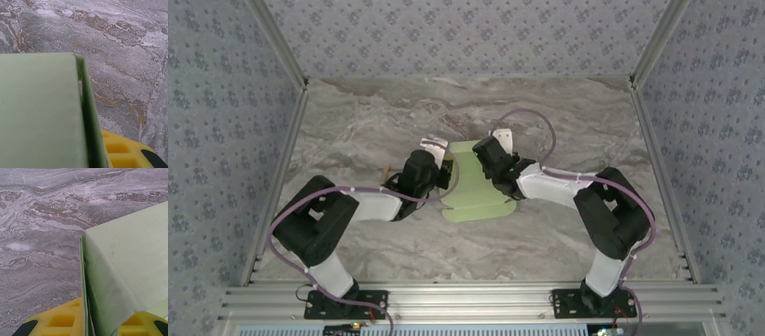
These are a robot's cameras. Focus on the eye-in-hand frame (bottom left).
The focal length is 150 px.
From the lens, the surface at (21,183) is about 0.298 meters away.
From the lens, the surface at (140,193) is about 0.288 meters away.
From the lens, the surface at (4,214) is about 0.245 meters away.
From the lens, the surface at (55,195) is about 0.278 meters away.
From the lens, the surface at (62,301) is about 0.166 meters away.
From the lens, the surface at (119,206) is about 0.263 meters away.
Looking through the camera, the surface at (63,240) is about 0.217 meters away.
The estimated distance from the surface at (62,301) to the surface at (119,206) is 0.191 meters.
